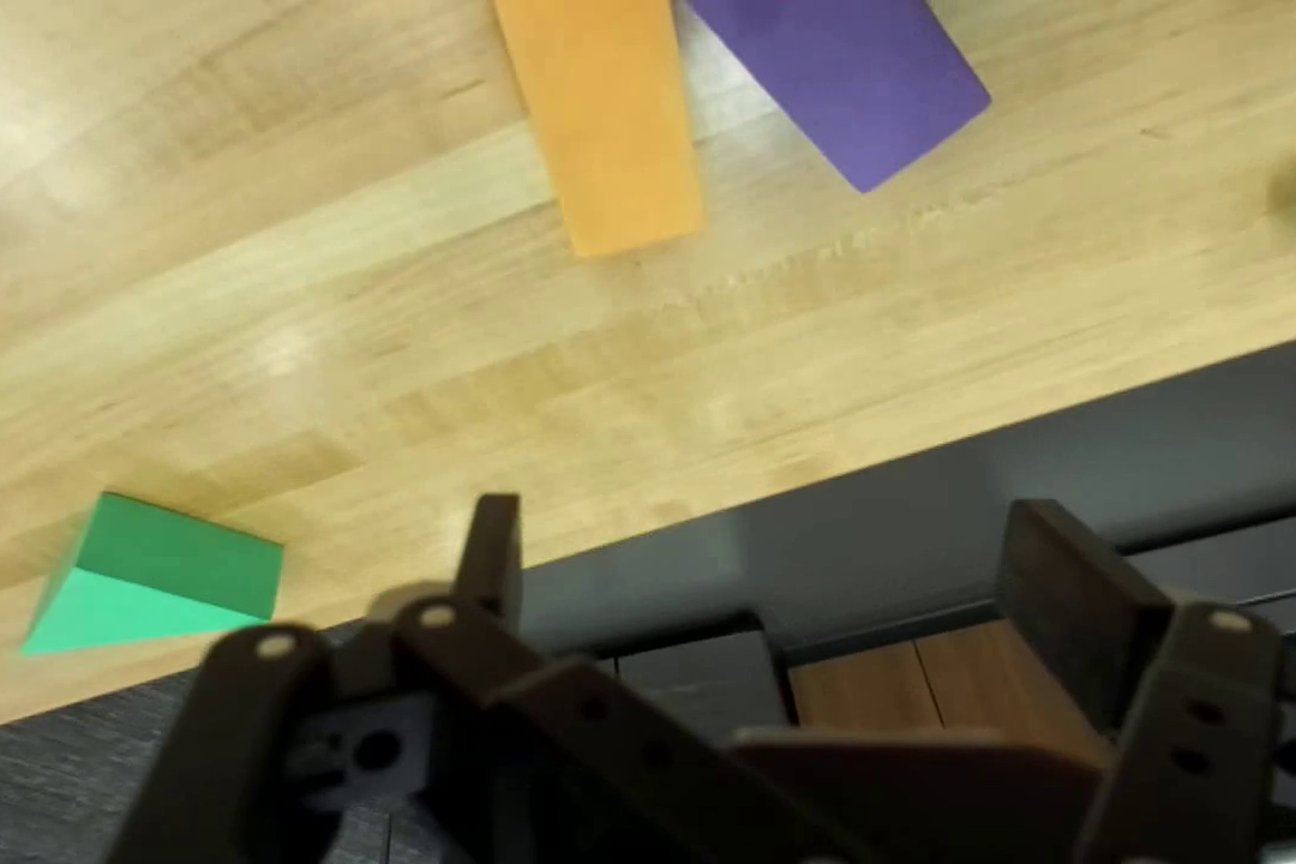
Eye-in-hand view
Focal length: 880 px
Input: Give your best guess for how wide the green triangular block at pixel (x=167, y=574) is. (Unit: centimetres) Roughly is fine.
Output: 6 centimetres
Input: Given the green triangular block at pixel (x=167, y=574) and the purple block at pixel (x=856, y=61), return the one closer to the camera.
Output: the purple block
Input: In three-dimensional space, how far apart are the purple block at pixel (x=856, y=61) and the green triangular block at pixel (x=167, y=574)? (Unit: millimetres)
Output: 297 millimetres
